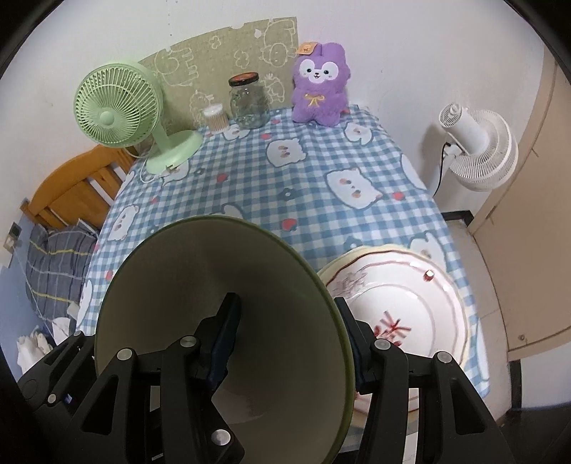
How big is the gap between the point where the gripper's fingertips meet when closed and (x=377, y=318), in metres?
0.142

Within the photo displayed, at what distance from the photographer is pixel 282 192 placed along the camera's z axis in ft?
1.205

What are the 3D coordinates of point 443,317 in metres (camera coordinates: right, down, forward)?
(0.180, 0.081, 0.191)

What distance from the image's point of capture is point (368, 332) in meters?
0.083

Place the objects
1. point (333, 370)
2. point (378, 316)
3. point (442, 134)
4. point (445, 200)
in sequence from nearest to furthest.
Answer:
1. point (333, 370)
2. point (378, 316)
3. point (442, 134)
4. point (445, 200)

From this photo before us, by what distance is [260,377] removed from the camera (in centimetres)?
10.5

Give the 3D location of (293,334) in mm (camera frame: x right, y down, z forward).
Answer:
(4, 41, 94)

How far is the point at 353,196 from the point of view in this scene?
0.343 metres

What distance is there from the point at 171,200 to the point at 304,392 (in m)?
0.426

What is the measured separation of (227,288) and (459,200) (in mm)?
1343

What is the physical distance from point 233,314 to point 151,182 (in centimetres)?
49.2

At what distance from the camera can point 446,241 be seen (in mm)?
277

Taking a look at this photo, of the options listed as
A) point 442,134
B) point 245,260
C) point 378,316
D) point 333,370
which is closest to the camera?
point 333,370

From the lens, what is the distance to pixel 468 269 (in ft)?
3.026

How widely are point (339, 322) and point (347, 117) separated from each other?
56.0cm

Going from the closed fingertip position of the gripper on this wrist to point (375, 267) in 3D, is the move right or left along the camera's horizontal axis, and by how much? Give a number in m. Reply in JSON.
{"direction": "right", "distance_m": 0.100}

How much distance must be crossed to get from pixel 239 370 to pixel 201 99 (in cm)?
62.7

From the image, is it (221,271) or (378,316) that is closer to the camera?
(221,271)

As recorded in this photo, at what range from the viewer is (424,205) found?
31.3 cm

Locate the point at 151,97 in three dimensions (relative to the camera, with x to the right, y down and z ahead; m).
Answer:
(-0.249, -0.277, 0.287)

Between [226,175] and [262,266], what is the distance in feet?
1.184

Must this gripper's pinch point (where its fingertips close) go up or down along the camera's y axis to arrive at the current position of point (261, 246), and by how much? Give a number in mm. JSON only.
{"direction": "up", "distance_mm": 36}

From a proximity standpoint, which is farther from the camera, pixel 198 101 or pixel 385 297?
pixel 198 101

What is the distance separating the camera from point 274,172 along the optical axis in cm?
39.7

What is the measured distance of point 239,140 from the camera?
47.5 centimetres

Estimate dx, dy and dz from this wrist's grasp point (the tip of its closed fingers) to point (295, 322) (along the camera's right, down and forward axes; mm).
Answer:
(4, -3, -37)

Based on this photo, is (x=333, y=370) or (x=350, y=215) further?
(x=350, y=215)
